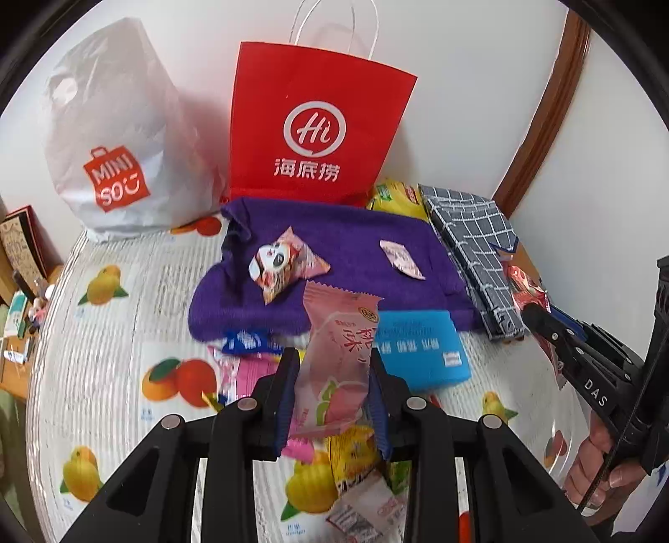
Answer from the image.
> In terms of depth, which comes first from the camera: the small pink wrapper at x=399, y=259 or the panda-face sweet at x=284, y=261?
The panda-face sweet
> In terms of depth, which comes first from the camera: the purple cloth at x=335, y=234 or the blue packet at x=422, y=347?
The blue packet
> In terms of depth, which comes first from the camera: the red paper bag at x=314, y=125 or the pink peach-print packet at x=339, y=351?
The pink peach-print packet
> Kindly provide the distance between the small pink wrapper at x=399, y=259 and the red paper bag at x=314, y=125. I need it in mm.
228 mm
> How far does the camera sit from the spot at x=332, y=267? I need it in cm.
35.3 cm
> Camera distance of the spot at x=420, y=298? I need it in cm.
35.0 cm
